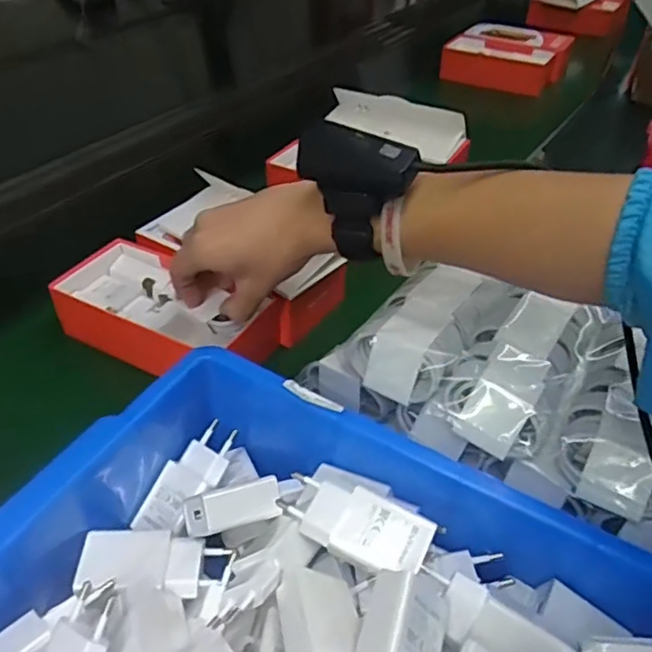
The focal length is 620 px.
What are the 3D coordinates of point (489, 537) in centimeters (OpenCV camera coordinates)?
(9.6, 12.4, 36.1)

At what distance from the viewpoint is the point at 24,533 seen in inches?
12.06

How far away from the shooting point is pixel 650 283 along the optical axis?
28.9 cm

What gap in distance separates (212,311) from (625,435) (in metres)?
0.300

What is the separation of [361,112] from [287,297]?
0.358 metres

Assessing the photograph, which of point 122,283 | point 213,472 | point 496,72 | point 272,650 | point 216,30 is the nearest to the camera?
point 272,650

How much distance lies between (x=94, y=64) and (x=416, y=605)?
119.2cm

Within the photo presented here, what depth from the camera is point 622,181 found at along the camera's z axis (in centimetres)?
31.2

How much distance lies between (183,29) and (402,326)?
1.263 m

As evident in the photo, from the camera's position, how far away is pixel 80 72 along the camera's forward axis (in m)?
1.123

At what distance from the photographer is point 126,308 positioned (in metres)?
0.540

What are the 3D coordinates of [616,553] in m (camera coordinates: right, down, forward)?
(0.146, 0.114, 0.309)

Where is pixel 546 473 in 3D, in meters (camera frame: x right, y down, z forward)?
(0.131, 0.088, 0.366)

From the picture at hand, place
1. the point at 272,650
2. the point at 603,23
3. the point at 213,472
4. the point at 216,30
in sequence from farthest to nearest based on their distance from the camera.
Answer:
the point at 216,30 > the point at 603,23 > the point at 213,472 > the point at 272,650

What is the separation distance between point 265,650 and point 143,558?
0.084 m

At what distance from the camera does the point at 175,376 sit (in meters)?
0.376

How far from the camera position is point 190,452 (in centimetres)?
39.0

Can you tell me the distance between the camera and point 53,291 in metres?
0.519

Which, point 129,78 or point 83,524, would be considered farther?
point 129,78

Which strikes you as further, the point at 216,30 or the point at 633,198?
the point at 216,30

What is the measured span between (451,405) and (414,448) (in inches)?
1.92

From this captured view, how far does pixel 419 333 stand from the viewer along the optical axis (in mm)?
402

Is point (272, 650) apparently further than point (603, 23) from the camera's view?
No
